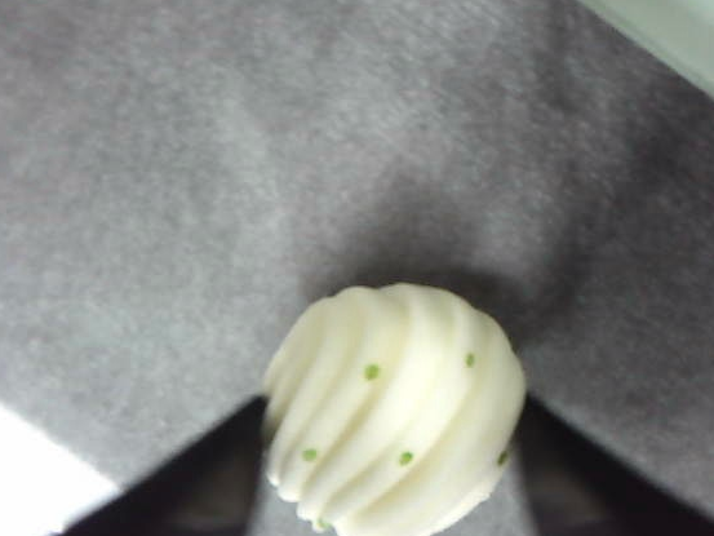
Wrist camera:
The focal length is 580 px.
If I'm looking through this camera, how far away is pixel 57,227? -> 14.0 centimeters
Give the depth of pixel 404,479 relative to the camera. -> 10.3 centimeters
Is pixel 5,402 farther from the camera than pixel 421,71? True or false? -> true
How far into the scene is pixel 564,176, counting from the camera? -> 12.1 centimeters
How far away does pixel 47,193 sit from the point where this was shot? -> 13.9 centimeters
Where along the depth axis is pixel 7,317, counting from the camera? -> 14.7 centimeters
